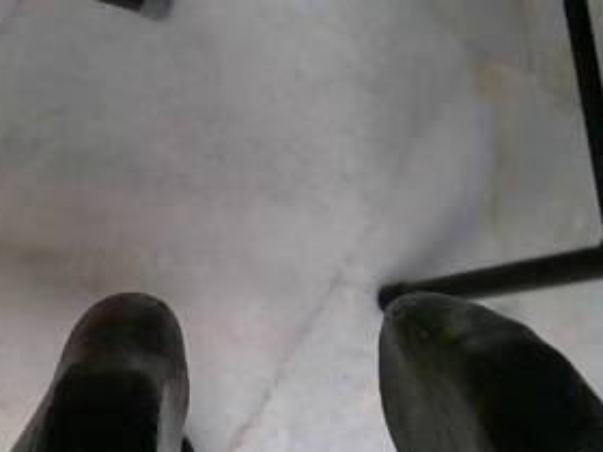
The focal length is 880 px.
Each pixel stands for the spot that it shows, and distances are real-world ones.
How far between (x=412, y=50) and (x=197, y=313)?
0.266 meters

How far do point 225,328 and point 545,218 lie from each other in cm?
26.3

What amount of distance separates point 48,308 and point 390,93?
1.026ft

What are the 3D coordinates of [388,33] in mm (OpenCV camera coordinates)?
(66, -151, 703)

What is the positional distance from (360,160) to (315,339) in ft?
0.468

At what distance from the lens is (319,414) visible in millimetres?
657

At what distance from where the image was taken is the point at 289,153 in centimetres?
67.9

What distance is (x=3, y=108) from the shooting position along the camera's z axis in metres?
0.653

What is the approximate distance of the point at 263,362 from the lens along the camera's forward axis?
25.84 inches

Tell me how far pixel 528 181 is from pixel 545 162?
21mm

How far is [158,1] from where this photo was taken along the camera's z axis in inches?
26.65

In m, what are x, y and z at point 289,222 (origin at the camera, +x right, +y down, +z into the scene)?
(-0.011, -0.002, 0.672)

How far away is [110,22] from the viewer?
674 mm

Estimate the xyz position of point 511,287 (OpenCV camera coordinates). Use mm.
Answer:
(134, 40, 581)

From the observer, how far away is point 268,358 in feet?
2.156

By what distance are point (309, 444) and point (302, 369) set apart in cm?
5.7

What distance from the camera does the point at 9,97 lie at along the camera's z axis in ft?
2.148

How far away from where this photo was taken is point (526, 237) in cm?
69.8
